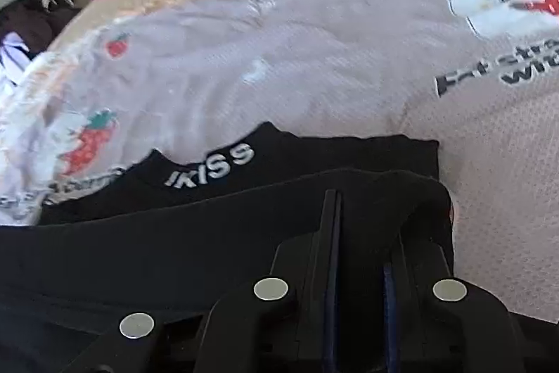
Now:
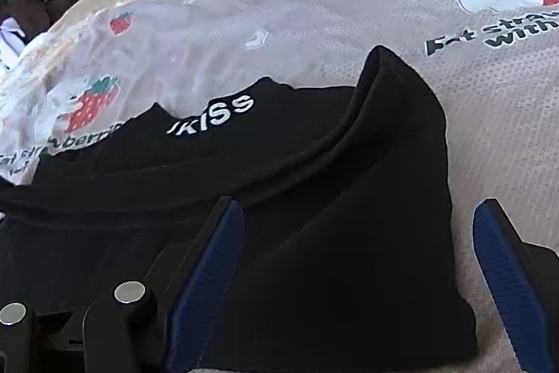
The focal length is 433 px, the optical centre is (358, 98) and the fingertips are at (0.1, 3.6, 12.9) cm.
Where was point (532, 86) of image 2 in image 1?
[554, 135]
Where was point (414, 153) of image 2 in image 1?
[426, 234]
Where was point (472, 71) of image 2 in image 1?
[487, 117]
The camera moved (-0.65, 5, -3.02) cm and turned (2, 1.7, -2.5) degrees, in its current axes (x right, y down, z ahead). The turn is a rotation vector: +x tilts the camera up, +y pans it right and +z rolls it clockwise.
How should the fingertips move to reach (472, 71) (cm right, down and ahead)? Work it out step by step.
Match in image 1: (487, 117)
Lens distortion: small
Corrected for the turn = (487, 117) rotated by (-2, -1.7, 2.5) degrees = (472, 137)
Shift in y = 137 − 71 = 66 px
Pixels from centre = 137 − 98 = 39 px
Depth = (focal length × move down − pixels from centre × move ahead) ÷ shift = (433 × 5 − 39 × (-3.02)) ÷ 66 = (2165 − (-117.78)) ÷ 66 = 2282.78 ÷ 66 = 34.6 cm
Right of the camera ≈ 9.3 cm
Down from the camera ≈ -2.2 cm
Offset = (right, down, depth) − fingertips = (9.3, -2.2, 34.6) − (0.1, 3.6, 12.9) = (9.2, -5.8, 21.7) cm
If I closed now, would that point be between the fingertips? no
